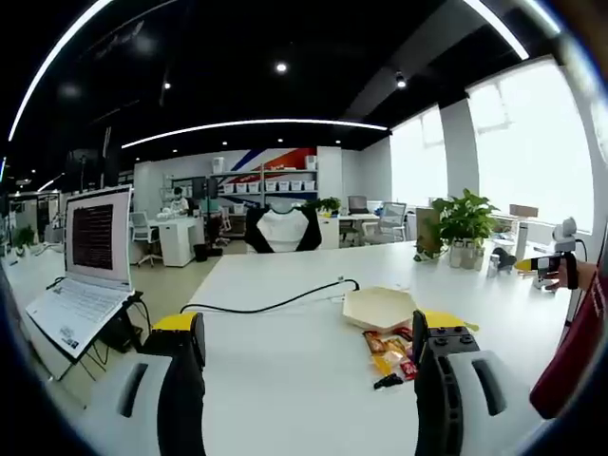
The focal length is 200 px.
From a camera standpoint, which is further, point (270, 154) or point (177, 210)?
point (270, 154)

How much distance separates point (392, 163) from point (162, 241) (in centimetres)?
473.4

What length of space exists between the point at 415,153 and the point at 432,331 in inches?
154.28

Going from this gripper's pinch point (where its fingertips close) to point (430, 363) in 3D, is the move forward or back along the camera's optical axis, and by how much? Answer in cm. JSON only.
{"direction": "back", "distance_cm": 6.4}

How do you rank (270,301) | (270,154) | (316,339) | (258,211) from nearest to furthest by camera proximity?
(316,339) < (270,301) < (258,211) < (270,154)

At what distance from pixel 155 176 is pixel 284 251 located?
563.3 centimetres

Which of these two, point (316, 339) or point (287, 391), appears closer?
point (287, 391)

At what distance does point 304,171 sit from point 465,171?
3771mm

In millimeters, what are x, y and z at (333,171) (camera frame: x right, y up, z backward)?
(633, 1422, -5084)

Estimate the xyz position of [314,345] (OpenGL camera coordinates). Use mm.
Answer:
(11, -255, -373)

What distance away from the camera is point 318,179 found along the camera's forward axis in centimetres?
502.2

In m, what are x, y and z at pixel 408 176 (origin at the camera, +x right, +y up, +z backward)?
(1.926, 0.970, -3.501)

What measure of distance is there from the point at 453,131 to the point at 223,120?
167.04 inches

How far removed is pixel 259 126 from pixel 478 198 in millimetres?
4524

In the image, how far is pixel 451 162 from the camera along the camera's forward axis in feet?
7.45

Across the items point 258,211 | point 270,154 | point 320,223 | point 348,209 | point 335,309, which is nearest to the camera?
point 335,309

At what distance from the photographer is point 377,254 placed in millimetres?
1059

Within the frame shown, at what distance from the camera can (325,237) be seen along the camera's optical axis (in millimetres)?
2987

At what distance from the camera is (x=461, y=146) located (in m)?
2.03

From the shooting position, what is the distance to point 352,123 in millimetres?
3502

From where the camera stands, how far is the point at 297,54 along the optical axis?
180.8cm

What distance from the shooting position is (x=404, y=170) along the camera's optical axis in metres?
3.60

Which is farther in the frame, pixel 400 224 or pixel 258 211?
pixel 400 224

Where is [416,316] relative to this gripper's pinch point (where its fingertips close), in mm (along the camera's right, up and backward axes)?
(67, -5, 25)

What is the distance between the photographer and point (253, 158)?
197.46 inches

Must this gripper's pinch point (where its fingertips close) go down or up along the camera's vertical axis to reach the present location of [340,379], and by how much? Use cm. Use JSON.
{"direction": "down", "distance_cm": 21.9}

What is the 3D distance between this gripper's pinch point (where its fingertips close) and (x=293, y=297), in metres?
0.51
